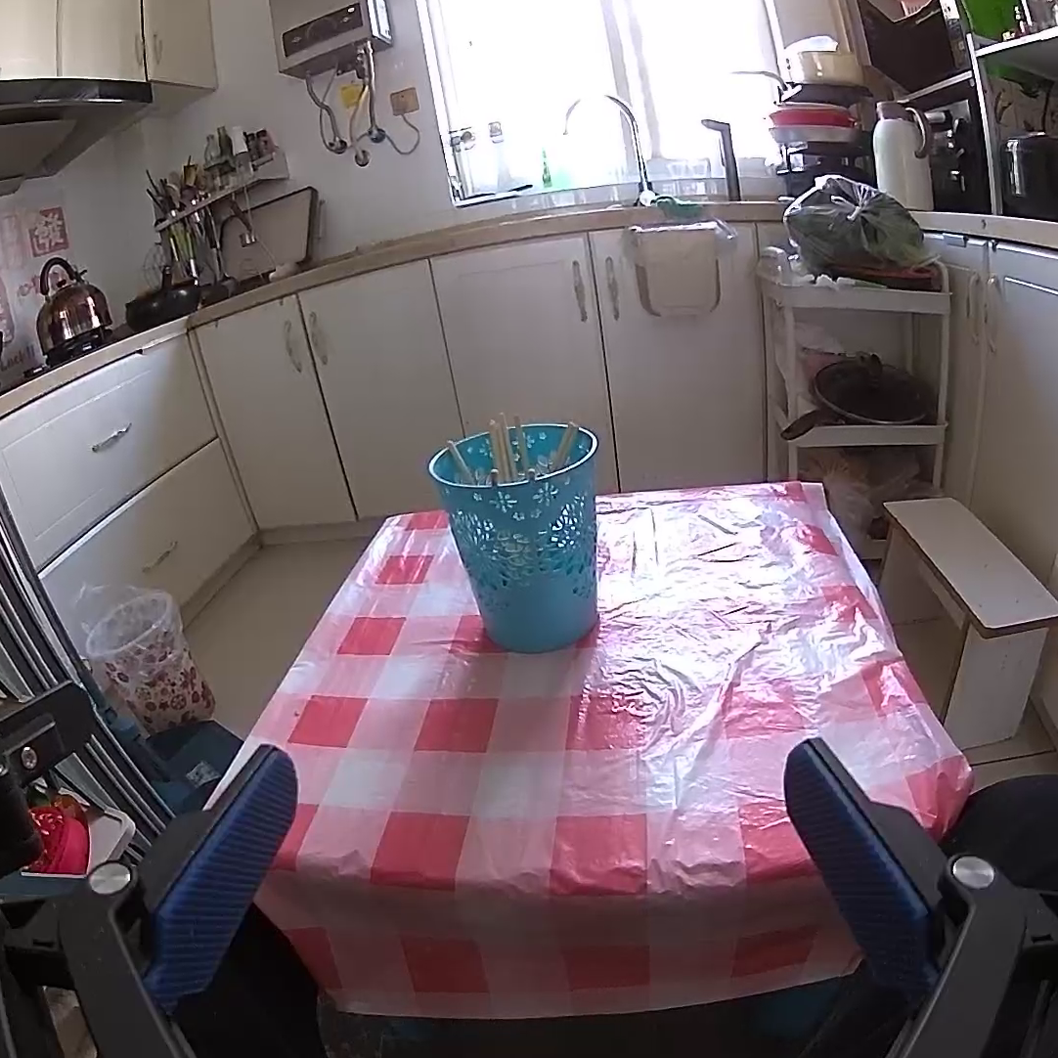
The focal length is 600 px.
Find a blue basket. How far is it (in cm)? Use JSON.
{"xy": [523, 554], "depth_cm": 44.4}
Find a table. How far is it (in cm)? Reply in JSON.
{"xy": [640, 730], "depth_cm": 40.7}
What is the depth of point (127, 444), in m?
1.212
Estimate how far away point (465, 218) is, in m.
1.647
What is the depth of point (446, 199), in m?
1.619
